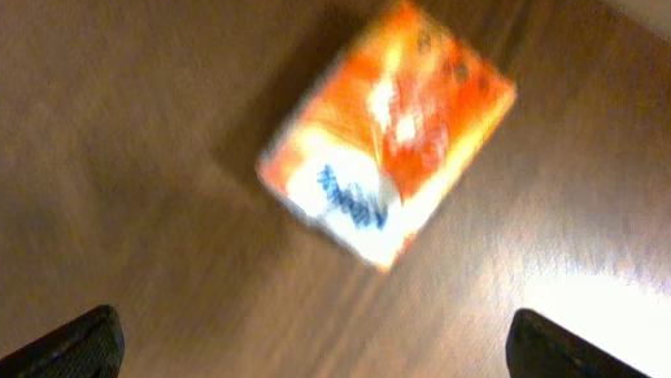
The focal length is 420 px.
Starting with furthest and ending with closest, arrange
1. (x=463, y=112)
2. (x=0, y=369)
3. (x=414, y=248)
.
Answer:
(x=414, y=248), (x=463, y=112), (x=0, y=369)

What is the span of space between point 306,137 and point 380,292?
69mm

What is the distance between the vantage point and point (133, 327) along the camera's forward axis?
155 millimetres

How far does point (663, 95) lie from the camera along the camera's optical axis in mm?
183

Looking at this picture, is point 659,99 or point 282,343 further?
point 659,99

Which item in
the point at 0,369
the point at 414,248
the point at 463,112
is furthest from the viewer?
the point at 414,248

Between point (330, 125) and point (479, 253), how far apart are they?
0.082m

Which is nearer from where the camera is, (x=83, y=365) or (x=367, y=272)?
(x=83, y=365)

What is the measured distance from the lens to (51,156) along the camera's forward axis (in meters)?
0.152

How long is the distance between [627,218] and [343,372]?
13.2 cm

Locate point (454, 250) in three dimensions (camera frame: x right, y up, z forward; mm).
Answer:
(47, -24, 171)

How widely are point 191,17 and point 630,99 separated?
0.184 m

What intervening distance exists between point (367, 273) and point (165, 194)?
0.084 metres

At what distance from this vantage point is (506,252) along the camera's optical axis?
174mm

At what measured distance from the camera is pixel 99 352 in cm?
8.4

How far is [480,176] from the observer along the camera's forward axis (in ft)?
0.567

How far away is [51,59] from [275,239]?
4.35 inches

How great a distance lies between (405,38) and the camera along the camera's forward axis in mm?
144

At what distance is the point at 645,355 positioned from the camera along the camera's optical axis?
7.06 inches

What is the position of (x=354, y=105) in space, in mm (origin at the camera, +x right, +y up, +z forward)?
(6, 28, 142)

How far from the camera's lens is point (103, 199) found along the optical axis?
0.154m

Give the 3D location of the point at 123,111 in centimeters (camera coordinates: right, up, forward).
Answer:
(-8.1, 3.0, 15.6)
